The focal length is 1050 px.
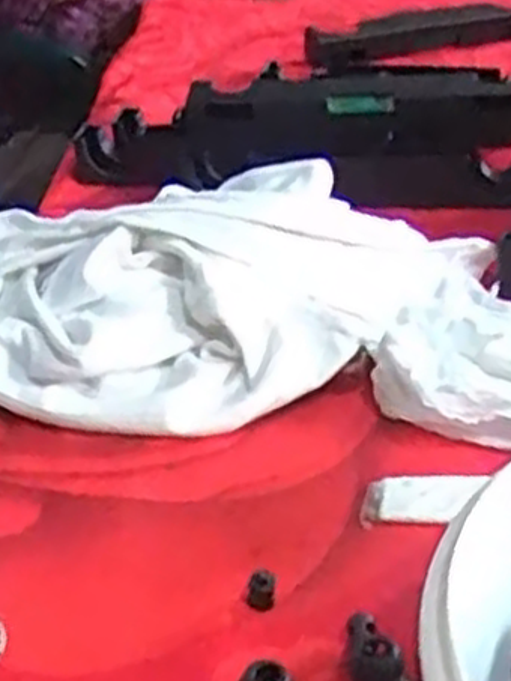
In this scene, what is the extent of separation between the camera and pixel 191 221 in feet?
1.426

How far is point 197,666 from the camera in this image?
0.308 m

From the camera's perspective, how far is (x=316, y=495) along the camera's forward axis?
371 mm

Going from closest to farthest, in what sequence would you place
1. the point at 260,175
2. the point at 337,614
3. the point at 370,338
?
the point at 337,614
the point at 370,338
the point at 260,175

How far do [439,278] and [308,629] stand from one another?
18.1 cm

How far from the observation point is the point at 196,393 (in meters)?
0.397

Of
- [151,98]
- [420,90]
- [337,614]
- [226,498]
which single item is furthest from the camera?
[151,98]

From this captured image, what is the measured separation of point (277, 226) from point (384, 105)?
0.549 feet

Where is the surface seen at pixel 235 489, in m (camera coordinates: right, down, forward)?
(-0.007, 0.053, 0.373)

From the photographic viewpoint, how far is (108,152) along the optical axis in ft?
2.003

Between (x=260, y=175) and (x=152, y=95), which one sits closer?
(x=260, y=175)

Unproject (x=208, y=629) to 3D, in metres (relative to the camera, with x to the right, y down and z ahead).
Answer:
(-0.014, 0.088, 0.320)

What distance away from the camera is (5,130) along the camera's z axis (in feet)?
3.078

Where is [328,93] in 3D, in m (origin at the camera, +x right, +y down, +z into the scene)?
(0.040, -0.136, 0.576)

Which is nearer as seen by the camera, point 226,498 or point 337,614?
point 337,614

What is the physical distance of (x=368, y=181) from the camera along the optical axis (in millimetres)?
551

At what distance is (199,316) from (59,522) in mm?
97

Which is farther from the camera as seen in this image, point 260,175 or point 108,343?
point 260,175

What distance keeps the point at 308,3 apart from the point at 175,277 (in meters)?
0.519

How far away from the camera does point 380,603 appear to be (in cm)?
32.4

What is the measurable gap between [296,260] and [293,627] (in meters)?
0.162

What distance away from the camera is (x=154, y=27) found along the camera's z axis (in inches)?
33.79
